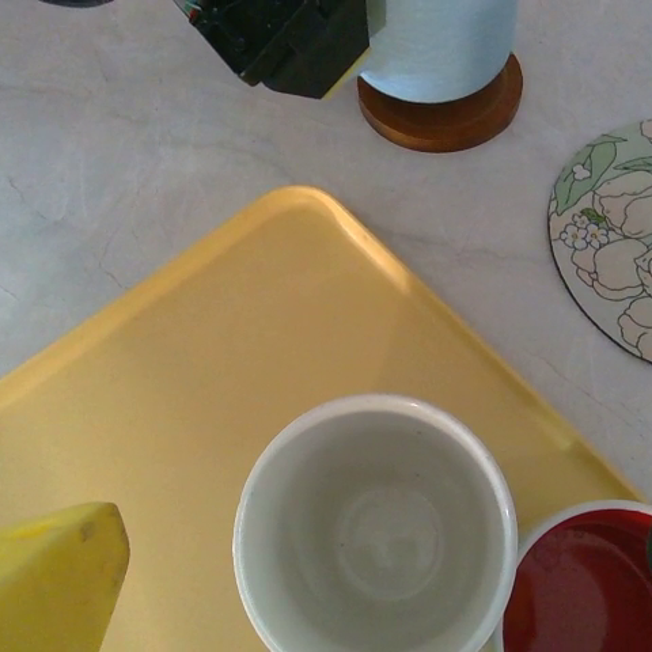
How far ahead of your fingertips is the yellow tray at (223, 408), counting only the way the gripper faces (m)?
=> 0.164 m
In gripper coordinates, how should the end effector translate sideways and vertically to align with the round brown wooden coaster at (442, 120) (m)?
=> Right 0.037 m and up 0.041 m
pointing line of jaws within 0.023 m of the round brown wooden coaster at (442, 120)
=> No
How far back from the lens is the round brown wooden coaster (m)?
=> 0.339 m
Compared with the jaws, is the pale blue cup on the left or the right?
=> Right
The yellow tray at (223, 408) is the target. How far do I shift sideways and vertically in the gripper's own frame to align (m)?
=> Left 0.084 m and down 0.089 m
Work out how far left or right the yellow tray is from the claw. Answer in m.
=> Left 0.084 m
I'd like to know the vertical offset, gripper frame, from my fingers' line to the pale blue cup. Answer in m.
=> Up 0.081 m
